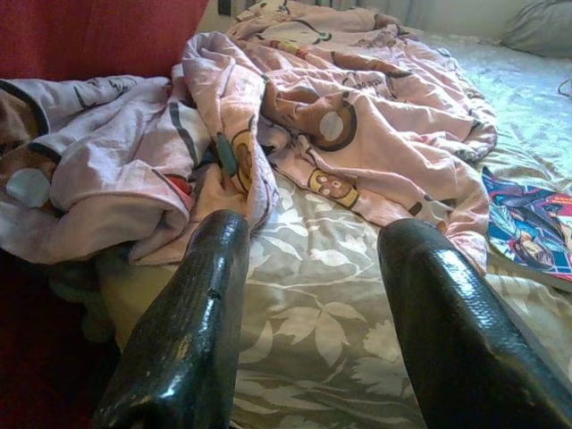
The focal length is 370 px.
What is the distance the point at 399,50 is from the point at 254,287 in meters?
0.99

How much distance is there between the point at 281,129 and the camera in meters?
0.53

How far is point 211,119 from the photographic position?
423mm

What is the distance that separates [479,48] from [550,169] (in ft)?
2.93

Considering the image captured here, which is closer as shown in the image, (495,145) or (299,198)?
(299,198)

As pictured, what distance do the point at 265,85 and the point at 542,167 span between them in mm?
519

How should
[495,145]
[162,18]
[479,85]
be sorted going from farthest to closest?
[479,85]
[495,145]
[162,18]

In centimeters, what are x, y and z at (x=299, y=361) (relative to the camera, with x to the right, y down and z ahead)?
(1.0, 14.5, 35.9)

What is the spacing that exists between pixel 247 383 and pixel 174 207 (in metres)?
0.20

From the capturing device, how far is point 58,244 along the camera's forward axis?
0.32m

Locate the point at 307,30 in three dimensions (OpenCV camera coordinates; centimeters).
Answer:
(5.4, -55.1, 106.4)

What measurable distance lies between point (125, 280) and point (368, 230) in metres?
0.27

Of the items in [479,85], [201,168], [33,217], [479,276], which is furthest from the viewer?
[479,85]

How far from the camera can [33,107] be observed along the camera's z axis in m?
0.35

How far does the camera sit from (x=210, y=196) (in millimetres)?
398

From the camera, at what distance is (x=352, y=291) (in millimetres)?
370

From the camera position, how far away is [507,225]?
46.2 cm

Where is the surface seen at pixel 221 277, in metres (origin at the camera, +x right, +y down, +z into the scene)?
(-0.013, 0.012, 0.070)

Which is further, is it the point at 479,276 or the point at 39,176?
the point at 39,176

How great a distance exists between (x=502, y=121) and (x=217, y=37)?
644 mm

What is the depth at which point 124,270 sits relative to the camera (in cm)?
36.0

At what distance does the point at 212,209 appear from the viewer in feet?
1.27

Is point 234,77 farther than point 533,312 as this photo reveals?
Yes
